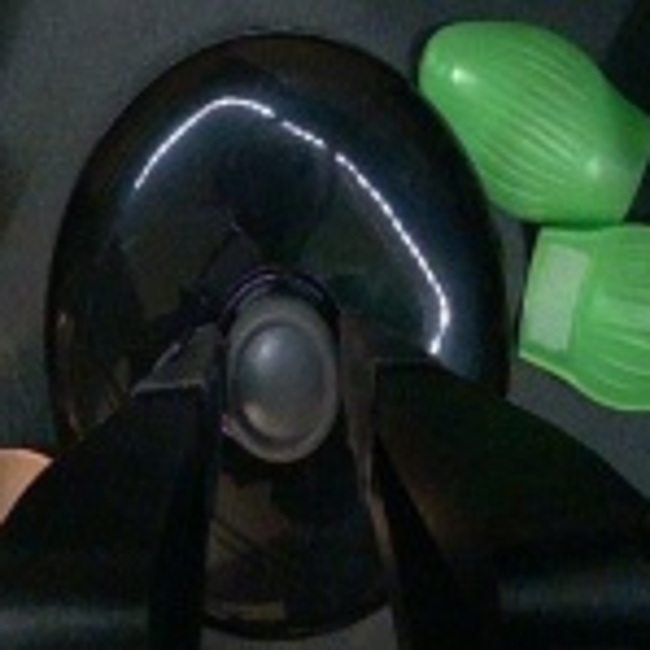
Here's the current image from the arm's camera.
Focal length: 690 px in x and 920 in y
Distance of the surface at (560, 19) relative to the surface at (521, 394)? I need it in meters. Approximately 0.071 m
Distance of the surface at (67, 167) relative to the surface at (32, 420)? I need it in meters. Approximately 0.050 m
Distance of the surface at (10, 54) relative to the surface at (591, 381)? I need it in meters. Approximately 0.157 m
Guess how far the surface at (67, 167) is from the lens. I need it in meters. Approximately 0.166 m
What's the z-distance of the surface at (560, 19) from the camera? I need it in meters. Approximately 0.173 m
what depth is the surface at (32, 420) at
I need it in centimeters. Approximately 17.3 cm
